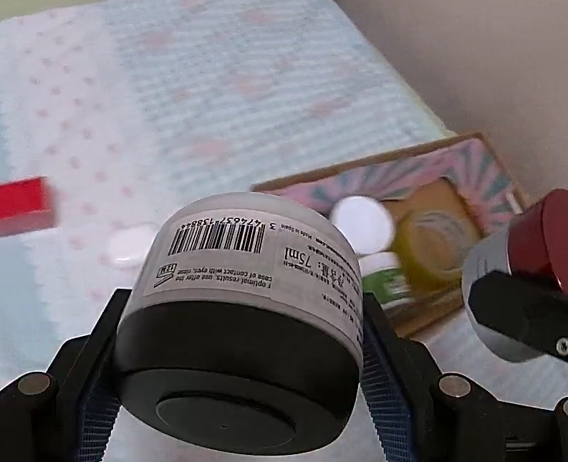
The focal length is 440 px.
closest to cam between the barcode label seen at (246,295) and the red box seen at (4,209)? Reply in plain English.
That would be the barcode label.
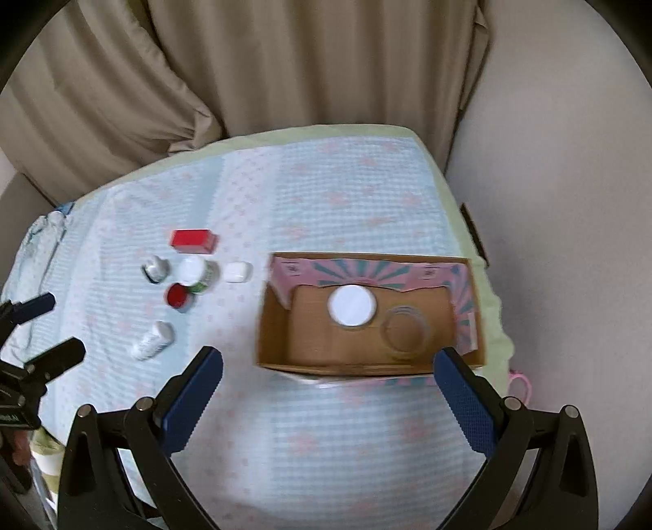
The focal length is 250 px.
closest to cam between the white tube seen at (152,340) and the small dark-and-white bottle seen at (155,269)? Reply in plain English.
That would be the white tube.
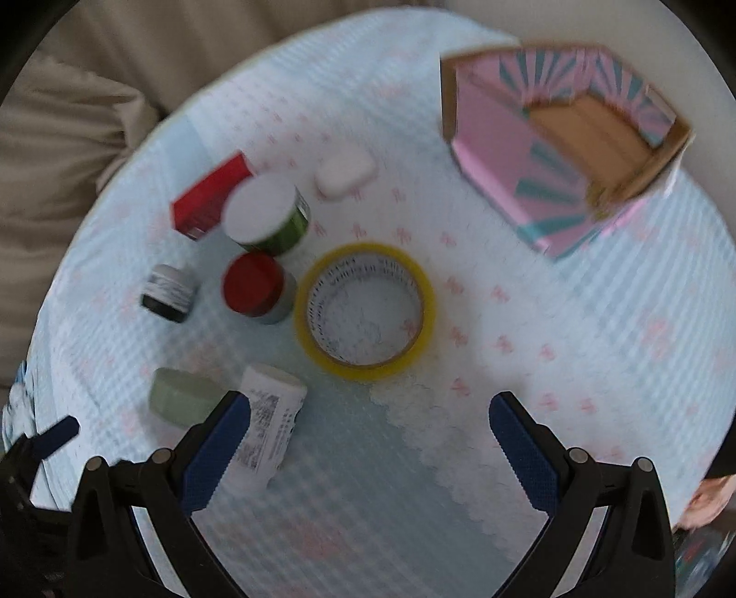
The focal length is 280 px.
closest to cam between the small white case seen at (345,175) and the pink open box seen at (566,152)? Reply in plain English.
That would be the pink open box.
